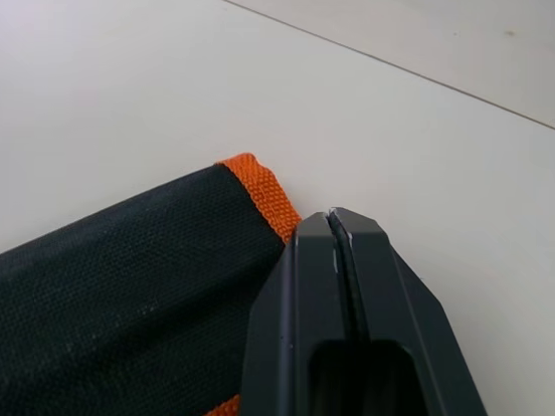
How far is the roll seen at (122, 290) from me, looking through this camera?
3.5in
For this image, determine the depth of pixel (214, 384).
3.2in
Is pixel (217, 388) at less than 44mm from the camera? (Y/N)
N
